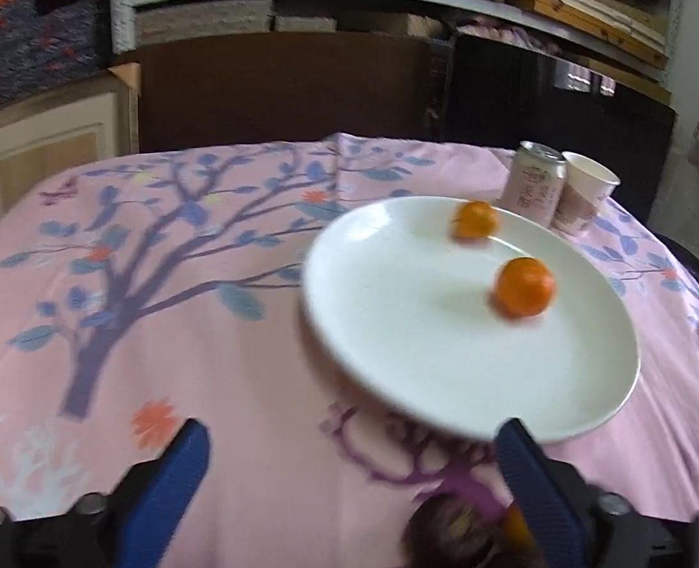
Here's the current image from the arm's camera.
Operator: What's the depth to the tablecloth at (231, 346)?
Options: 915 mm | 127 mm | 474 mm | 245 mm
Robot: 245 mm
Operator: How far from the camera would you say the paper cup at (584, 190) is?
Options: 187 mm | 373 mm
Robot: 373 mm
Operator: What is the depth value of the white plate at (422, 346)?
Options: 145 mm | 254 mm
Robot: 254 mm
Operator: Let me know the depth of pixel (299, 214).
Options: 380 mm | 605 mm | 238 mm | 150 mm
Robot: 380 mm
